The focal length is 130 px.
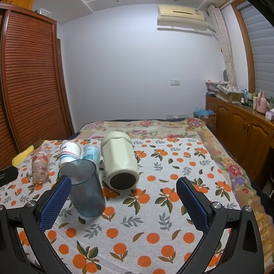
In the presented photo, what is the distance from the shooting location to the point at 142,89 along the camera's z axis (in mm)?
2138

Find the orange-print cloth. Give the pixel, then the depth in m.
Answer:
[159,221], 0.198 m

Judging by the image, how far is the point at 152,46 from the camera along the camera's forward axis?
1.804 m

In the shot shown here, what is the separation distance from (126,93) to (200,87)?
1377 millimetres

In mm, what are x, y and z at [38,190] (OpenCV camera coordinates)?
(-256, 143, 250)

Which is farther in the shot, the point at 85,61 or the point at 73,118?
the point at 73,118

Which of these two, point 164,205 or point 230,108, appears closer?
point 164,205

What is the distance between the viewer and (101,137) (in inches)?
45.38

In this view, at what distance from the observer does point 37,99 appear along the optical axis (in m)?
0.851

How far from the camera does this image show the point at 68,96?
7.245ft

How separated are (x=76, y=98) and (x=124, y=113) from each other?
994 mm

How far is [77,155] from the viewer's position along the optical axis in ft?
1.107

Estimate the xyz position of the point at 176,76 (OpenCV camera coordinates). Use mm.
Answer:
(707, -1041, 2002)

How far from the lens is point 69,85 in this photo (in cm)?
211.5

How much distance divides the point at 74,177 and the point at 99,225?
0.341 feet

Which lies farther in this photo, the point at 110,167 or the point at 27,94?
the point at 27,94

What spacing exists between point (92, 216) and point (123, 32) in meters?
2.467

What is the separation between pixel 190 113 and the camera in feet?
7.427
